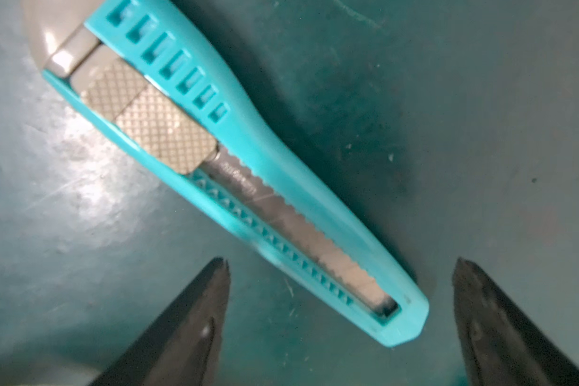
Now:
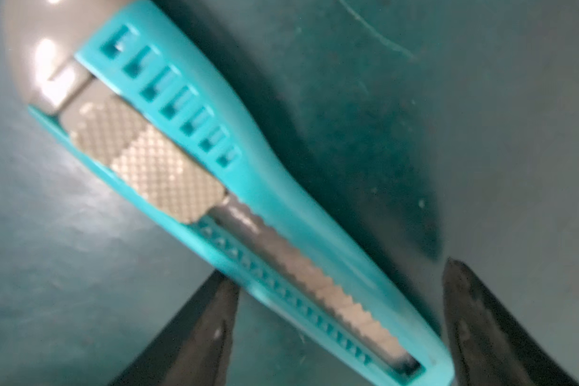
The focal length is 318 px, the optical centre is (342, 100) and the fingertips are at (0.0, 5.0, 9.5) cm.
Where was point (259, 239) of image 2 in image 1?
[247, 190]
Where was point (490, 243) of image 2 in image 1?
[455, 193]
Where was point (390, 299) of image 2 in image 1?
[367, 244]
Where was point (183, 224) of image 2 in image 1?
[180, 174]
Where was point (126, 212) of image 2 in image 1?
[127, 176]
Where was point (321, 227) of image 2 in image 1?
[302, 178]
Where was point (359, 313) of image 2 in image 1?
[341, 258]
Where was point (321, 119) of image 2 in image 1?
[299, 83]
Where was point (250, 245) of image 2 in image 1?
[240, 197]
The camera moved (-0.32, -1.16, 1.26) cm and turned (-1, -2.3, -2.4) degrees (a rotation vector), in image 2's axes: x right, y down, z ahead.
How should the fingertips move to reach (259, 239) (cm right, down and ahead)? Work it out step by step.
In image 1: (247, 190)
Lens distortion: small
Corrected for the turn = (247, 190) rotated by (1, 2.3, 2.4) degrees = (258, 179)
Shift in y = 179 - 239 = -60 px
Pixels from centre = 179 - 100 = 79 px
Depth = (focal length * move down - pixels from centre * move ahead) / shift = (318 * (-1.16) - 79 * 1.26) / (-60) = (-368.88 - 99.54) / (-60) = -468.42 / (-60) = 7.8 cm
Right of the camera: about -2.1 cm
Down from the camera: about 3.2 cm
Offset = (right, down, depth) - fingertips = (-2.1, 3.2, 7.8) - (0.0, 5.0, 9.5) = (-2.1, -1.8, -1.7) cm
Between the fingers? no
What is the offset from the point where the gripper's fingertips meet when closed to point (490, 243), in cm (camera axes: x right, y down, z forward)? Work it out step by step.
In image 1: (455, 193)
Lens distortion: small
Corrected for the turn = (455, 193) rotated by (1, 2.3, 2.4) degrees = (465, 193)
Shift in y = 193 - 243 = -50 px
Pixels from centre = 193 - 100 = 93 px
Depth = (focal length * move down - pixels from centre * move ahead) / shift = (318 * (-1.16) - 93 * 1.26) / (-50) = (-368.88 - 117.18) / (-50) = -486.06 / (-50) = 9.7 cm
Right of the camera: about 4.5 cm
Down from the camera: about 4.1 cm
Offset = (right, down, depth) - fingertips = (4.5, 4.1, 9.7) - (0.0, 5.0, 9.5) = (4.5, -0.9, 0.2) cm
Between the fingers? maybe
